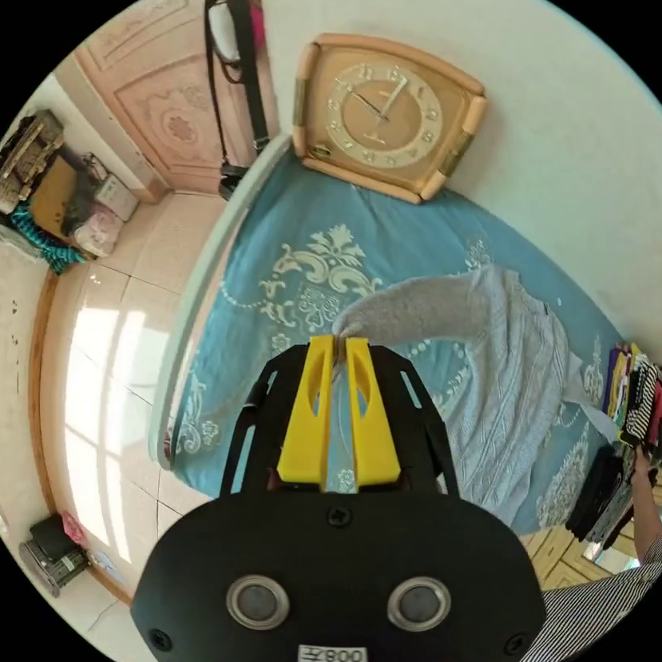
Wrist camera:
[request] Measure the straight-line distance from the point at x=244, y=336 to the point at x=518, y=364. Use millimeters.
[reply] 688
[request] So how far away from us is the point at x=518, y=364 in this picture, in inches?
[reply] 18.3
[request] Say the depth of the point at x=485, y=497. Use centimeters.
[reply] 42.1
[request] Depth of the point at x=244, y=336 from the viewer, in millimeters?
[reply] 461
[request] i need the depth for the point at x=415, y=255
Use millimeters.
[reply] 498
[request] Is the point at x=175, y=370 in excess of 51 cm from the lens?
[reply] No.
